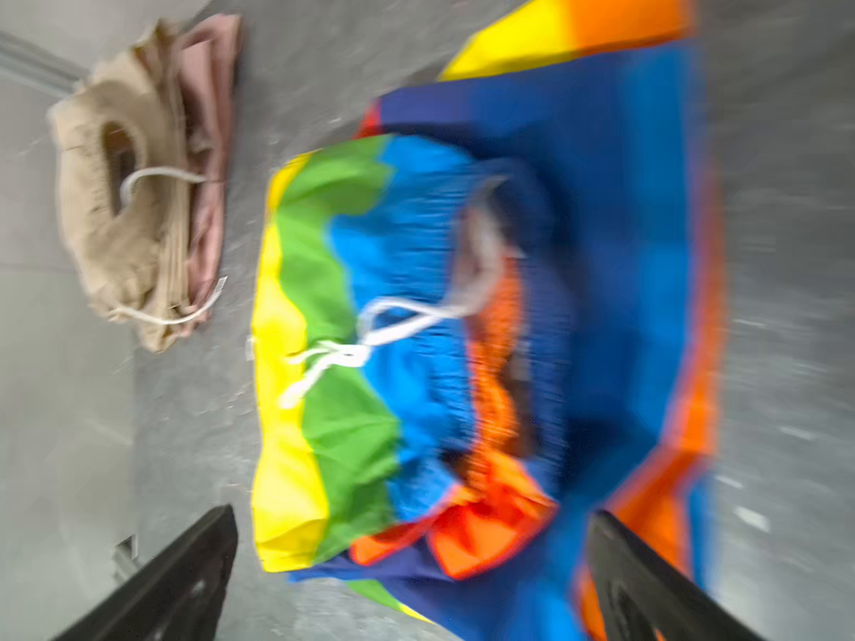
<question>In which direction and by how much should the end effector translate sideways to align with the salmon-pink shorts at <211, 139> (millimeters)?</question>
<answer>Left 210 mm.</answer>
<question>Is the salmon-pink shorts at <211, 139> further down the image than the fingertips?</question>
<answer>No.</answer>
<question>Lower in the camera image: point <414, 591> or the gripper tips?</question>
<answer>Point <414, 591>.</answer>
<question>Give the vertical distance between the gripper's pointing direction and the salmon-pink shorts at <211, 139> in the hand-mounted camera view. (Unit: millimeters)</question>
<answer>Up 76 mm.</answer>
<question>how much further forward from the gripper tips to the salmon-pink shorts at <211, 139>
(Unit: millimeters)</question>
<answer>359 mm.</answer>
